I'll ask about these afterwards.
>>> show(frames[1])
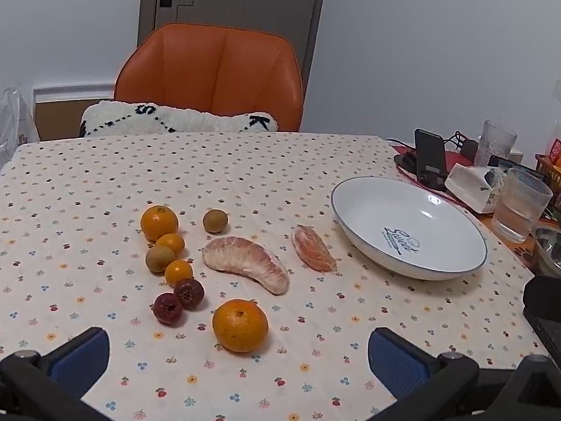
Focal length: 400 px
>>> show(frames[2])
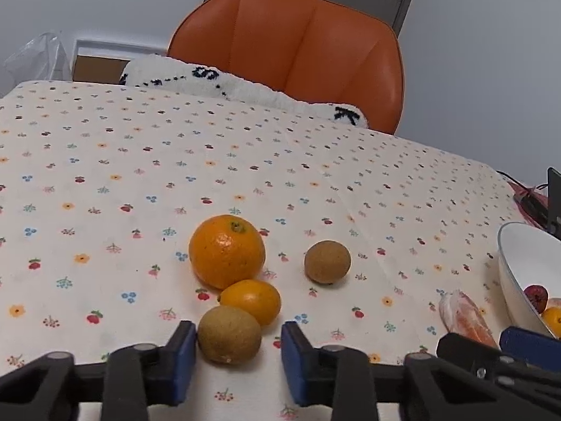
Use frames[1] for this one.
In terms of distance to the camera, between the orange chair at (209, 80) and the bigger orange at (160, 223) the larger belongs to the orange chair.
